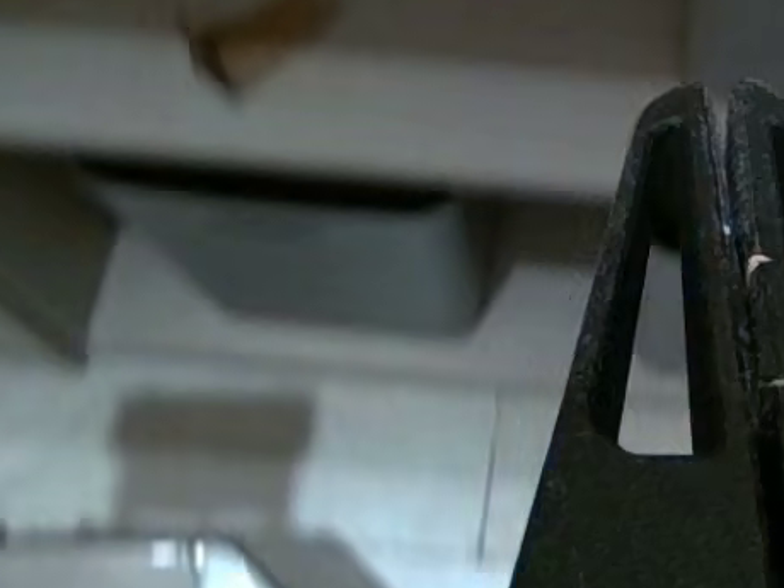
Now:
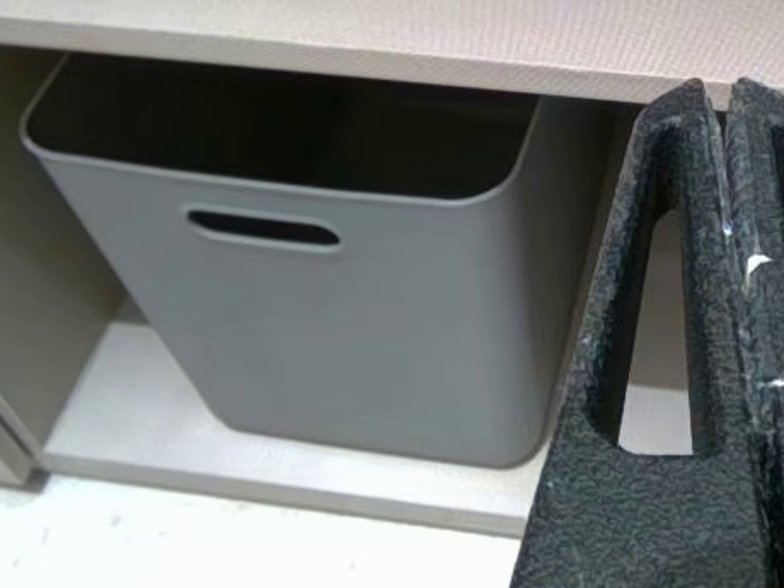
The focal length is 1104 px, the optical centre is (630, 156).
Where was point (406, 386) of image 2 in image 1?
[376, 299]
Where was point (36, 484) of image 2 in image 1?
[81, 364]
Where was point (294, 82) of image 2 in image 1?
hidden
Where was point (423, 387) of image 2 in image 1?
[389, 299]
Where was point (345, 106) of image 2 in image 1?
hidden
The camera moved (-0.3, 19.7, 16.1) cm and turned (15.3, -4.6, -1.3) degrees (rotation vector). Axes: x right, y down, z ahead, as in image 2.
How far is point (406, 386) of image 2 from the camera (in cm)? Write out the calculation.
In image 1: (376, 299)
Lens distortion: small
Without the rotation = (376, 299) rotated by (-15.3, 4.6, 1.3) degrees = (446, 607)
Parallax in y = 607 − 386 = 221 px
Pixels from centre = 607 − 156 = 451 px
Depth = (focal length × move down − pixels from centre × move ahead) / parallax = (1104 × 19.7 − 451 × 16.1) / 221 = (21748.8 − 7261.1) / 221 = 14487.7 / 221 = 65.6 cm
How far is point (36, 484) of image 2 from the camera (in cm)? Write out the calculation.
In image 1: (81, 364)
Lens distortion: small
Without the rotation = (81, 364) rotated by (-15.3, 4.6, 1.3) degrees = (137, 666)
Parallax in y = 666 − 484 = 182 px
Pixels from centre = 666 − 156 = 510 px
Depth = (focal length × move down − pixels from centre × move ahead) / parallax = (1104 × 19.7 − 510 × 16.1) / 182 = (21748.8 − 8211) / 182 = 13537.8 / 182 = 74.4 cm
